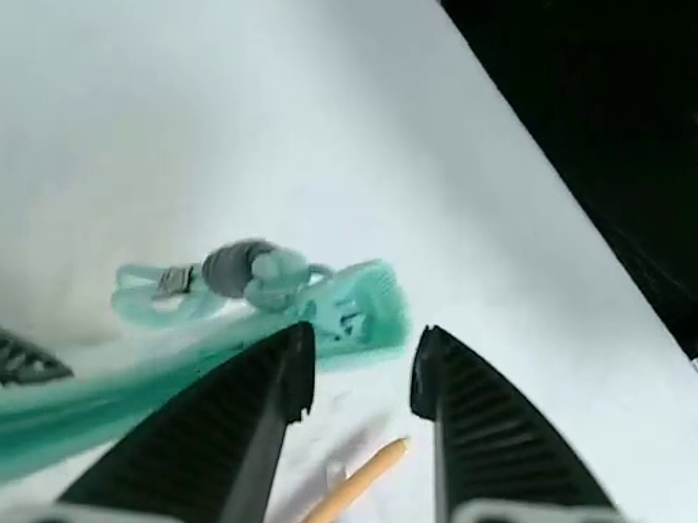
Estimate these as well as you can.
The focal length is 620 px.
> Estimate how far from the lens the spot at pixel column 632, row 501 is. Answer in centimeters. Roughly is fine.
42 cm.
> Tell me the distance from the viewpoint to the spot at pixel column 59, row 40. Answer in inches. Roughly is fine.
14 in.
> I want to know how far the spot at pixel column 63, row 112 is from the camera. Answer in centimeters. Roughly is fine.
34 cm.
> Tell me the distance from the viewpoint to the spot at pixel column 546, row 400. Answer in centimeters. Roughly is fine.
41 cm.
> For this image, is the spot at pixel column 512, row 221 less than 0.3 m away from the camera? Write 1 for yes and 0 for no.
0
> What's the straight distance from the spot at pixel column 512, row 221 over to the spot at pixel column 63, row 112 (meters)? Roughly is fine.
0.30 m.
